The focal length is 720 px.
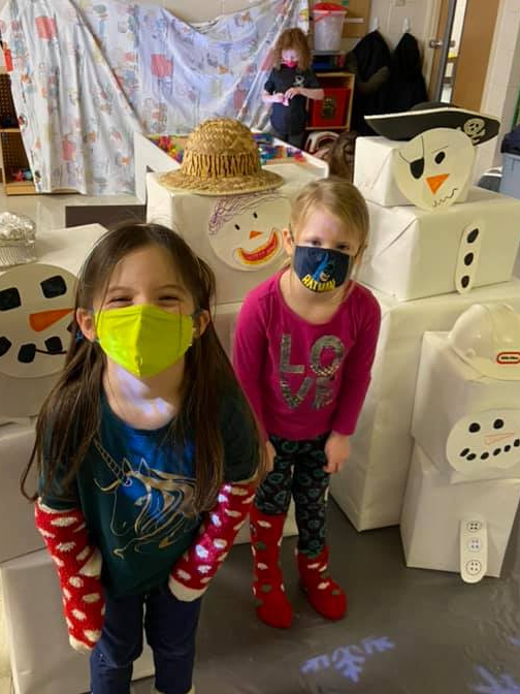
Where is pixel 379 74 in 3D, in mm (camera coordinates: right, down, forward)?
(803, -1839, 4991)

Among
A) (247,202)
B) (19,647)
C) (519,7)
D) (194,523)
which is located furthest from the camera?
(519,7)

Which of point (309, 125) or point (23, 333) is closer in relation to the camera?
point (23, 333)

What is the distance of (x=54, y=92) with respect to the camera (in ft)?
14.9

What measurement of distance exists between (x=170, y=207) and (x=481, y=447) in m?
0.83

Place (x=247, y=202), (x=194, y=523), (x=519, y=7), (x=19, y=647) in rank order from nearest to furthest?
(x=194, y=523) → (x=19, y=647) → (x=247, y=202) → (x=519, y=7)

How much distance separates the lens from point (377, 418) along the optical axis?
5.59 feet

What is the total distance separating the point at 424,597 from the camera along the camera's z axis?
65.0 inches

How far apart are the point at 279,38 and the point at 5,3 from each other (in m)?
1.73

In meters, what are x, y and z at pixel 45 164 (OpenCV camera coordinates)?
(-1.37, -1.16, 4.59)

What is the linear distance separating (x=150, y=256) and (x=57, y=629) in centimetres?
78

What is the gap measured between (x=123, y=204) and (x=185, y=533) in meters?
3.67

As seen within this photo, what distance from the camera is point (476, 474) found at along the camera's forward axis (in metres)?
1.59

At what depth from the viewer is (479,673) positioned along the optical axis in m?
1.47

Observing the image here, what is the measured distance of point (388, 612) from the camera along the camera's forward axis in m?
1.60

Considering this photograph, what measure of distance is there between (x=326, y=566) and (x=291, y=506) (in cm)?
29

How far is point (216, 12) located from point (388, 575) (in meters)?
4.24

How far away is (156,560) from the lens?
1.08 meters

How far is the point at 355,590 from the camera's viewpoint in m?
1.65

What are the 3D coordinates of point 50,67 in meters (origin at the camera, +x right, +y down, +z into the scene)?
(-1.30, -1.73, 4.47)

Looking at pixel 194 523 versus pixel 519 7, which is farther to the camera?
pixel 519 7

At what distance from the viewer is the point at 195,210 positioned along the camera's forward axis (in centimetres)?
152
